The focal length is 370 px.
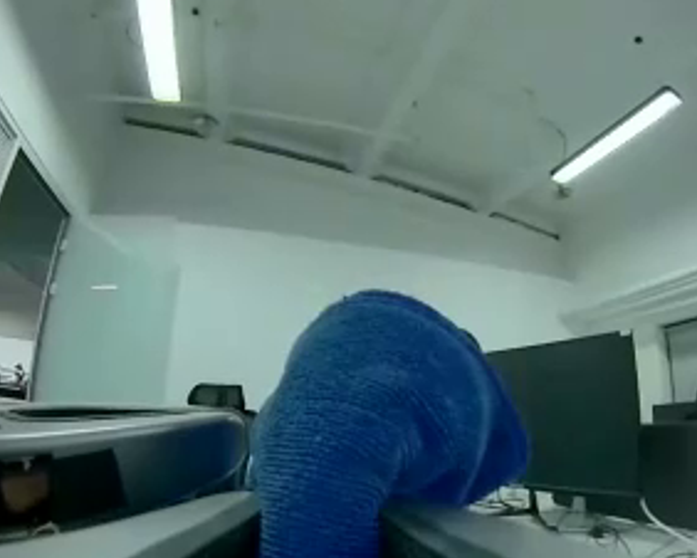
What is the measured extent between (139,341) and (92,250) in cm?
79.0

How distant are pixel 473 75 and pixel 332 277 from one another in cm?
196.9

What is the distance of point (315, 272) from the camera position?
3.132m

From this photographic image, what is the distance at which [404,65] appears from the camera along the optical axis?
2.641 meters

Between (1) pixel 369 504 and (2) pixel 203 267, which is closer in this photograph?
(1) pixel 369 504

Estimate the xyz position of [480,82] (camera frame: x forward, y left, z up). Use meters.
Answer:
(2.712, -1.041, 1.539)

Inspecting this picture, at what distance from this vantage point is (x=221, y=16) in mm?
2215

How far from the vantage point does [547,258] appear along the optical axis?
4.145 metres

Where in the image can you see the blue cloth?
(362, 420)

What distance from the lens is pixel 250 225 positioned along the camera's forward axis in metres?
3.132

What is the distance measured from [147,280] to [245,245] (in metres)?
0.867

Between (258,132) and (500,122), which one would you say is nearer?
(500,122)

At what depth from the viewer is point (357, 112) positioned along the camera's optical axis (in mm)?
3145

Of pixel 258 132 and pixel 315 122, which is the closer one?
pixel 315 122

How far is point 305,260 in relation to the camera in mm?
3153

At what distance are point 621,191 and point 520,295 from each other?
1.574m

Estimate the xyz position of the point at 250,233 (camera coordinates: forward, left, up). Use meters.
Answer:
(3.103, 0.827, 0.398)

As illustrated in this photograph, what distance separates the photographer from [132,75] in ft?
8.491
